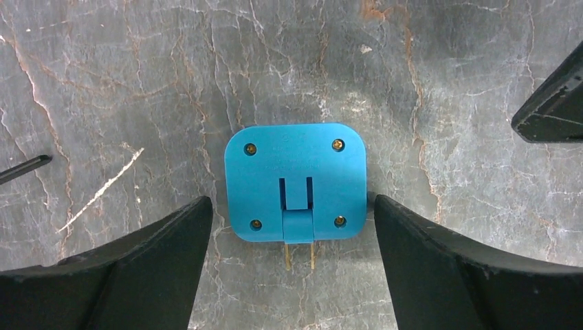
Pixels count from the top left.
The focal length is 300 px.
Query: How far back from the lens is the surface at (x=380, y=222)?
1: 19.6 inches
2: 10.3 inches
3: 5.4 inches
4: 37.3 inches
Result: 3
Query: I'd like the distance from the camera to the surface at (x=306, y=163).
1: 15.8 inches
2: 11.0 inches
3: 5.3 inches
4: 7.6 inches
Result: 3
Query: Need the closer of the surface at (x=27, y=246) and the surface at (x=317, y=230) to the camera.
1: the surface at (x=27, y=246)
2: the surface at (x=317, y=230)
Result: 2
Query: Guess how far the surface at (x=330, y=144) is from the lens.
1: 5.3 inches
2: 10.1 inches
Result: 1
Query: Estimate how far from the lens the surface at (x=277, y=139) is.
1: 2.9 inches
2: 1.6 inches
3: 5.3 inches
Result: 3
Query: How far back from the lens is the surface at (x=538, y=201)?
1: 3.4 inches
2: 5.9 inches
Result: 2
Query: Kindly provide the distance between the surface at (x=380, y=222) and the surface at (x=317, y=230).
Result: 1.2 inches
